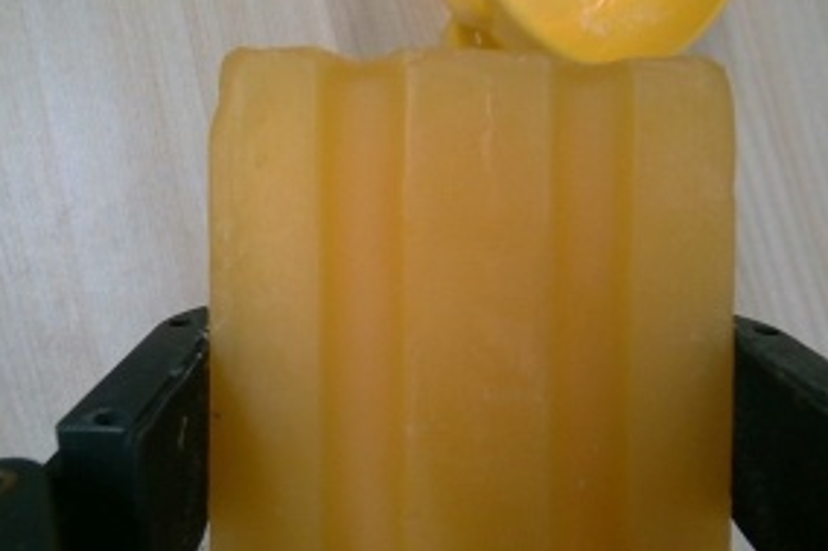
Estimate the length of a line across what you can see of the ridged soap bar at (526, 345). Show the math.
Real size ≈ 6.6 cm
Edges: (211, 345), (730, 345)
Size in the image = 730 − 211 = 519 px
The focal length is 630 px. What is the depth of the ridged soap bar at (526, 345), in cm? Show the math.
Distance from the camera = focal length × real size / size in the image = 630 × 6.6 / 519 = 8.0 cm
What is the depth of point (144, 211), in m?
0.170
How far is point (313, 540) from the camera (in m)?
0.079
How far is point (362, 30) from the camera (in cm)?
18.3
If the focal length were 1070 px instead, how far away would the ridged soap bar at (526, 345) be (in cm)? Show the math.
Distance from the camera = focal length × real size / size in the image = 1070 × 6.6 / 519 = 13.6 cm
